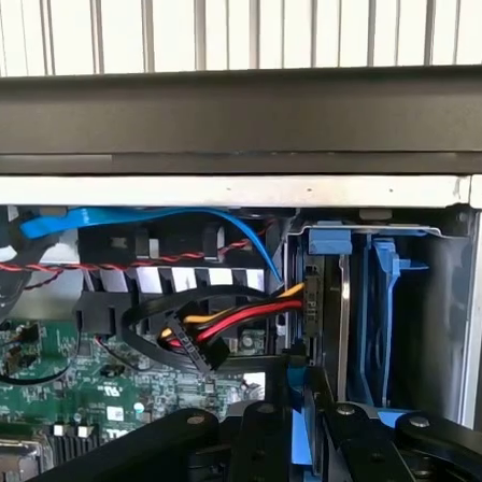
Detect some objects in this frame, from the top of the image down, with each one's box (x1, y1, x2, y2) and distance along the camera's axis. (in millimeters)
1. blue flat cable: [20, 207, 282, 283], 169 mm
2. black heat sink: [48, 426, 100, 466], 349 mm

